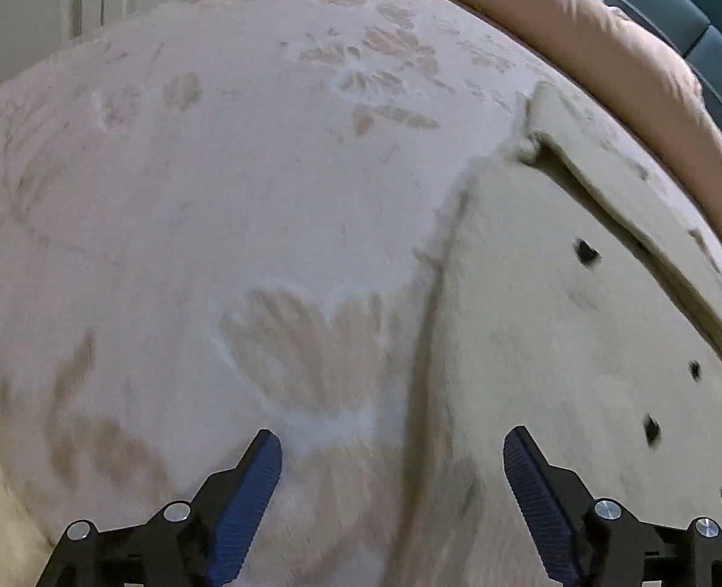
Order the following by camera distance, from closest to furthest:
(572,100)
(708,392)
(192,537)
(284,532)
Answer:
(192,537) < (284,532) < (708,392) < (572,100)

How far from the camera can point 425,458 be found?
0.14 m

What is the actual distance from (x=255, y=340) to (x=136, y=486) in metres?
0.07

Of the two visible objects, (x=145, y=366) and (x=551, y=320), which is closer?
(x=145, y=366)

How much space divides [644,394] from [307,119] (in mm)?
277

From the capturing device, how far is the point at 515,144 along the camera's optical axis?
29.9 centimetres

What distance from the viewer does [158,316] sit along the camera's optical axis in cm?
13.1

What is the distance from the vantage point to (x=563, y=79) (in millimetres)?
538

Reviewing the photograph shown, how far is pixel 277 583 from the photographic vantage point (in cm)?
10.1

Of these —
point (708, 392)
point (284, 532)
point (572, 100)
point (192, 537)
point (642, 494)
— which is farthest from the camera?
point (572, 100)

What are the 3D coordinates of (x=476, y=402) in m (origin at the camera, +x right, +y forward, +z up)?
(0.049, 0.148, -0.045)

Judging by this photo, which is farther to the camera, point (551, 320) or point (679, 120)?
point (679, 120)

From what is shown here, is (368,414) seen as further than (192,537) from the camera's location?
Yes

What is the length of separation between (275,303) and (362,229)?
63mm

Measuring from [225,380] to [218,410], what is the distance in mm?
11

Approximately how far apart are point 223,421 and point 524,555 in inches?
5.50

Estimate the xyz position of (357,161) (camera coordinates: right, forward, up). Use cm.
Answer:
(-0.3, 21.5, 7.9)

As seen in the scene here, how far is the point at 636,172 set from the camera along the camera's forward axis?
393 millimetres

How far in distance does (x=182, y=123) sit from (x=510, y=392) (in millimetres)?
226

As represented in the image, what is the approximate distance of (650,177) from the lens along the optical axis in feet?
1.53

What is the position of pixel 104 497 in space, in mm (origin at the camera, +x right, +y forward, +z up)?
(-91, 92, -65)

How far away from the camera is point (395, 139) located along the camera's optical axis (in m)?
0.24

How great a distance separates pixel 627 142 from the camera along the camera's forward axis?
1.661 ft
